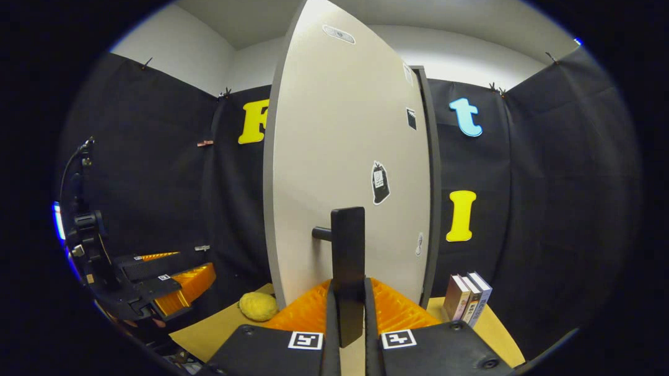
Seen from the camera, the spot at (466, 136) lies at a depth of 82.4 cm.
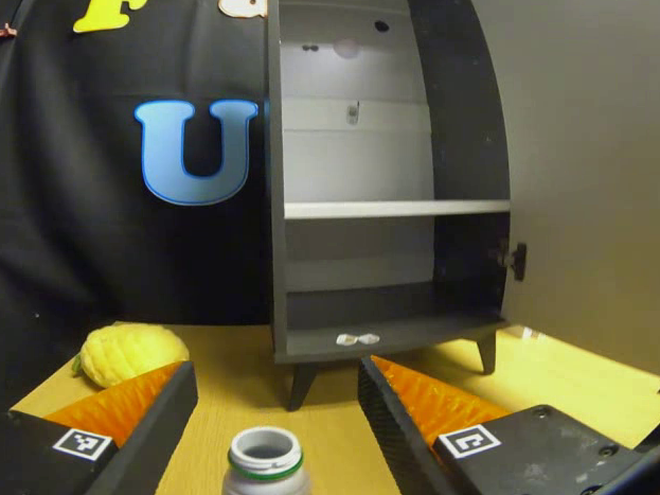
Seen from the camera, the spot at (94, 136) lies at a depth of 67.6 cm.
